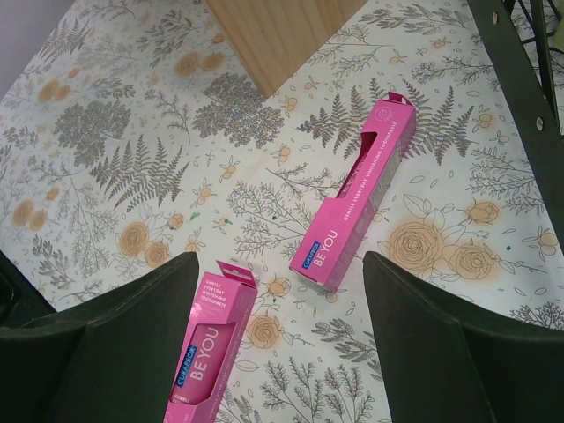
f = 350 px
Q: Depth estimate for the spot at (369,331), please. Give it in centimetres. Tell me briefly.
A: The camera is 26.1 cm from the spot at (369,331).
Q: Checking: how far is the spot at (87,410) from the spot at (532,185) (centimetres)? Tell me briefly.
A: It's about 29.8 cm.
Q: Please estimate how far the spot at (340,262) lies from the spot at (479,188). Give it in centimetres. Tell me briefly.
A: Roughly 12.4 cm in a straight line.
